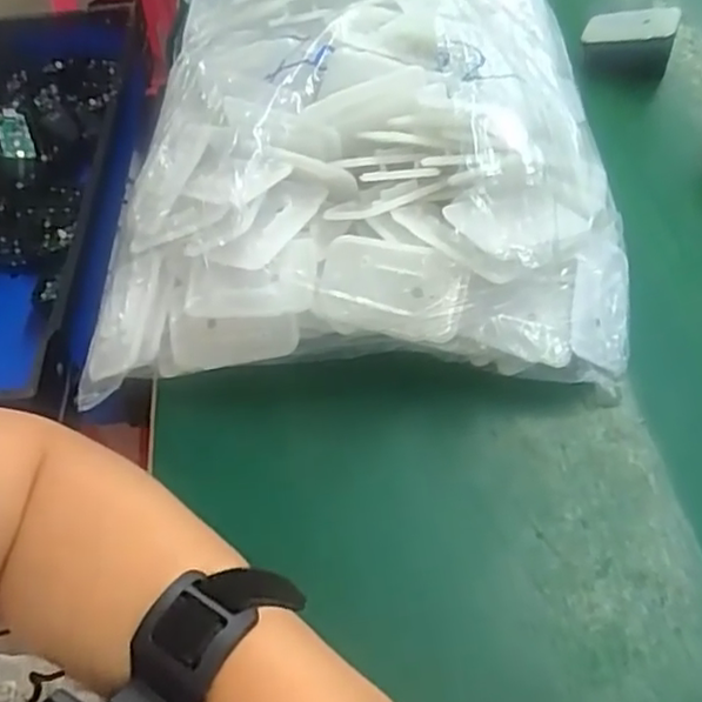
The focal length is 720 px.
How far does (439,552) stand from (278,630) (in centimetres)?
9.7

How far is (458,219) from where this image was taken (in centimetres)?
33.9

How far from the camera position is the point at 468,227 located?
1.090ft

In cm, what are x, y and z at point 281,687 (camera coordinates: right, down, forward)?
(-2.2, 10.7, 24.4)

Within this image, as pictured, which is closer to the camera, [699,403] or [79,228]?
[699,403]

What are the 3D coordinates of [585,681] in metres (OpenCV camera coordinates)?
(0.094, 0.130, 0.302)

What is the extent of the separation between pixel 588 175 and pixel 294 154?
154 millimetres

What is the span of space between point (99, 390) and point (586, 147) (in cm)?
28.7

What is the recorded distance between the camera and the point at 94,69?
0.804m

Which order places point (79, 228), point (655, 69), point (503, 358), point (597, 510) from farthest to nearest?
point (79, 228) > point (655, 69) > point (503, 358) > point (597, 510)

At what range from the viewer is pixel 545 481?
0.350 metres

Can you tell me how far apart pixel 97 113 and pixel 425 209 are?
22.35 inches

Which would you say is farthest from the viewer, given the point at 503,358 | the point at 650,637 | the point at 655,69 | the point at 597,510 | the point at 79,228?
the point at 79,228

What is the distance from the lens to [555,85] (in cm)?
39.1

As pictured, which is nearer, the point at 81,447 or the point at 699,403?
the point at 81,447

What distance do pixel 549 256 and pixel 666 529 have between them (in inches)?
5.25

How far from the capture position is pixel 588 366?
1.180 feet

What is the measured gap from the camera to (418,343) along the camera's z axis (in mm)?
360

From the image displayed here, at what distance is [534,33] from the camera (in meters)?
0.416

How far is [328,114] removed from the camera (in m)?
0.365

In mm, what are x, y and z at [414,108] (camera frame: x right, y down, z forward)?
(33, -125, 357)

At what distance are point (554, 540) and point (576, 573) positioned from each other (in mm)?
16

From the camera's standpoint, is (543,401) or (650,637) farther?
(543,401)
